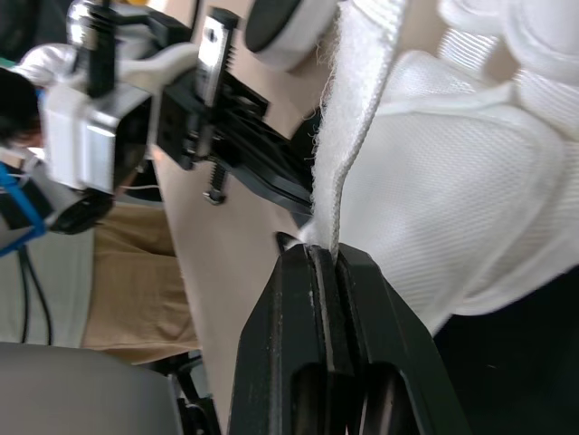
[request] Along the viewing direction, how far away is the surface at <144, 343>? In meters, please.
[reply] 0.708 meters.
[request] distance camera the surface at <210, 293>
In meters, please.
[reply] 0.304 meters.
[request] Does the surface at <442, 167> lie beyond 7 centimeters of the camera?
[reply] Yes.
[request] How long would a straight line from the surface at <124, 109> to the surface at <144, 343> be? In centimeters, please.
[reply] 66.7 centimeters.
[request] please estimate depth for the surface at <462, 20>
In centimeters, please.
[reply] 16.1 centimeters.
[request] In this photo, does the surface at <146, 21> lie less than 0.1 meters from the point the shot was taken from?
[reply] No.
